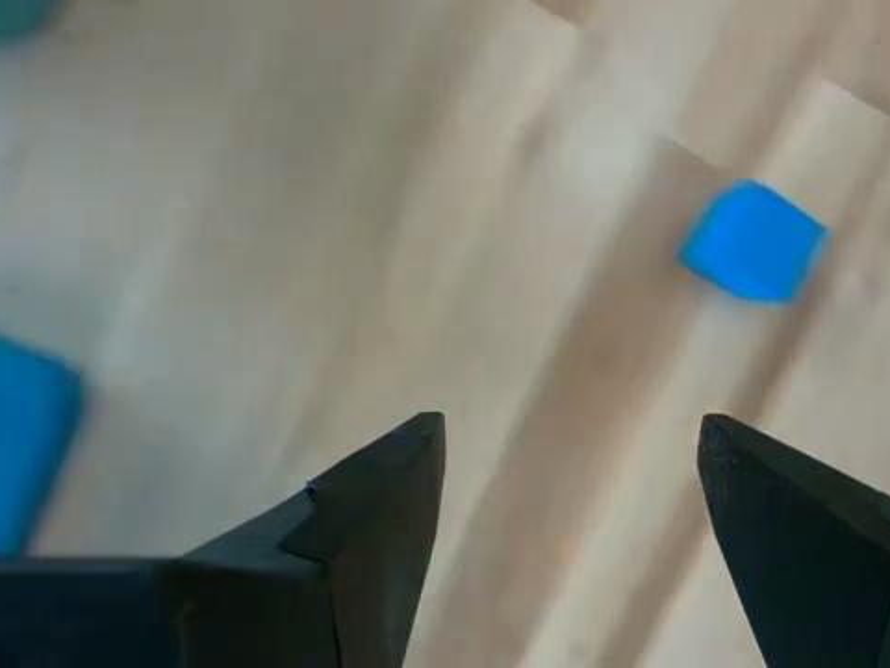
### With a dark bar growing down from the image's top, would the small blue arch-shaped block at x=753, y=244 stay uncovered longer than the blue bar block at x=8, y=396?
no

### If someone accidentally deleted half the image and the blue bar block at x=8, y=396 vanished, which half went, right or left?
left

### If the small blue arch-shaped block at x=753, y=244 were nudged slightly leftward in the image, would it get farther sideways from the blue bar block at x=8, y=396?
no

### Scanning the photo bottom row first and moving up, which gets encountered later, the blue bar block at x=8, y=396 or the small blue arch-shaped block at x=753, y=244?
the small blue arch-shaped block

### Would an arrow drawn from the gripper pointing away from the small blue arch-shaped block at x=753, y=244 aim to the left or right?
left

